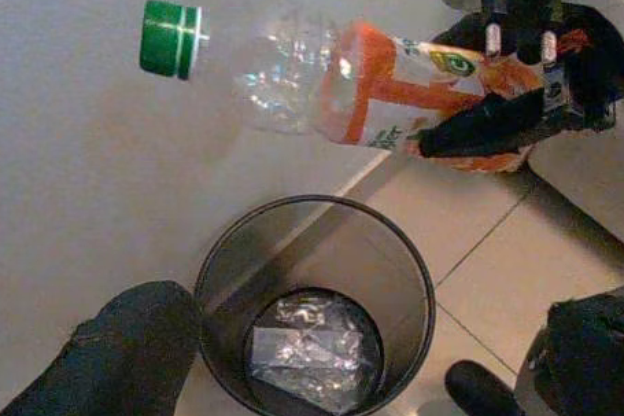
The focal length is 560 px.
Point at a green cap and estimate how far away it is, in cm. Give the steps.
Pixel: (172, 37)
Opposite edges: (163, 75), (174, 3)
Size in the image = sqrt((174 - 163)^2 + (75 - 3)^2) = 73 px
Physical size ≈ 2.7 cm
Distance from the camera = focal length * physical size / size in the image = 560 * 2.7 / 73 = 20.7 cm
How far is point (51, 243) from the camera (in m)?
0.43
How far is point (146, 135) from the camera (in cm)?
42.4
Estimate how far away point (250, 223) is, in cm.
65.1
